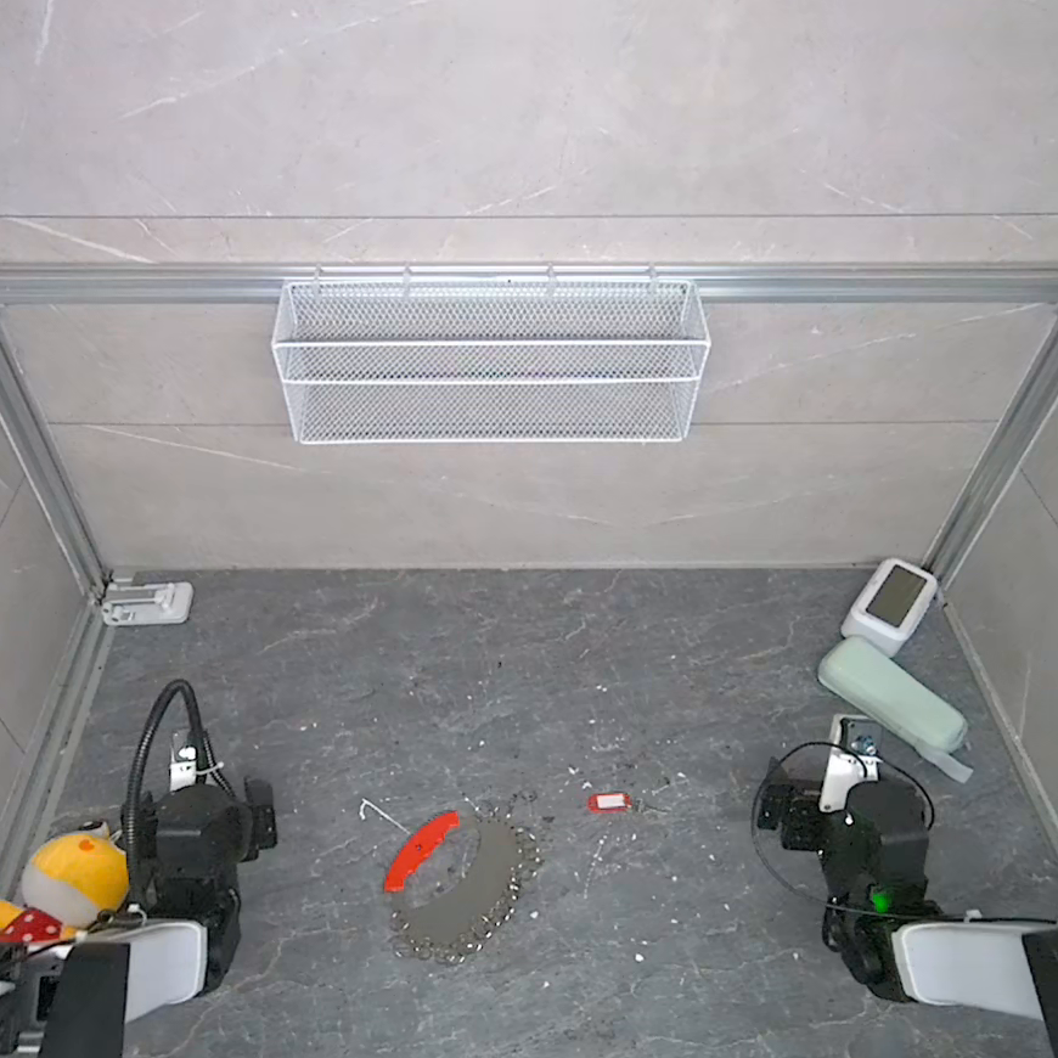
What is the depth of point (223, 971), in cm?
69.9
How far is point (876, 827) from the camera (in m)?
0.713
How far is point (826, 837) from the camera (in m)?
0.815
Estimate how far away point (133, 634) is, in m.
1.170
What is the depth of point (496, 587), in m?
1.225
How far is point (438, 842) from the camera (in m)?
0.968
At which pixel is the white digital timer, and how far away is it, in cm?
(889, 607), 114.2 cm
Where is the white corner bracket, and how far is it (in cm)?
(129, 602), 117.7 cm
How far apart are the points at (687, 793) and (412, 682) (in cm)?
36.0
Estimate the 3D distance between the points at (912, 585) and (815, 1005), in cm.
58.2
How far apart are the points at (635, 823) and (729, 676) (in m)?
0.252
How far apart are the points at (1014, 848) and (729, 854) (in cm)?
31.3
